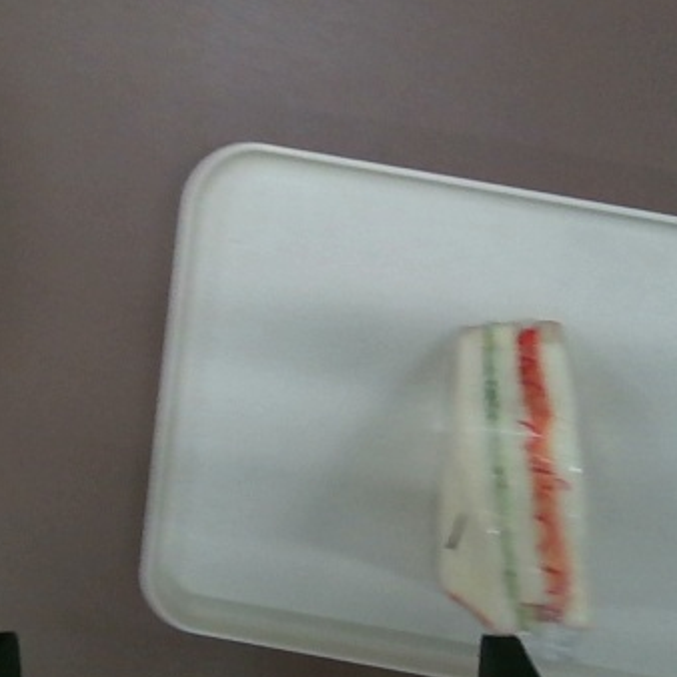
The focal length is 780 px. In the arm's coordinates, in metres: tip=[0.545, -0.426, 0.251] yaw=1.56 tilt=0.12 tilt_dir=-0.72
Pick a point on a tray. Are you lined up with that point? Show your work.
Tray: at (309, 347)
Going straight down, the gripper lands at: (325, 374)
Offset right in the image: about -0.008 m
Offset up in the image: about 0.014 m
Image right, in the arm's axes = (cos(yaw), sin(yaw)) = (cos(1.56), sin(1.56)) = (0.011, 1.000)
Image up, in the arm's axes = (-sin(yaw), cos(yaw)) = (-1.000, 0.011)
Move = offset right * image right + offset up * image up = -0.008 * (0.011, 1.000) + 0.014 * (-1.000, 0.011) = (-0.014, -0.008) m
Goal = tip + move = (0.545, -0.426) + (-0.014, -0.008) = (0.531, -0.434) m
Distance to move = sqrt((-0.014)^2 + (-0.008)^2) = 0.016 m
Lined up (within 0.02 m)? 0.016 < 0.02, so yes
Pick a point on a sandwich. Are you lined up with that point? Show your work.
Sandwich: at (517, 475)
Going straight down, the gripper lands at: (325, 374)
Offset right in the image: about 0.091 m
Offset up in the image: about -0.036 m
Image right, in the arm's axes = (cos(yaw), sin(yaw)) = (cos(1.56), sin(1.56)) = (0.011, 1.000)
Image up, in the arm's axes = (-sin(yaw), cos(yaw)) = (-1.000, 0.011)
Move = offset right * image right + offset up * image up = 0.091 * (0.011, 1.000) + (-0.036) * (-1.000, 0.011) = (0.037, 0.091) m
Goal = tip + move = (0.545, -0.426) + (0.037, 0.091) = (0.582, -0.335) m
Distance to move = sqrt(0.037^2 + 0.091^2) = 0.098 m
Lined up (within 0.02 m)? 0.098 >= 0.02, so no
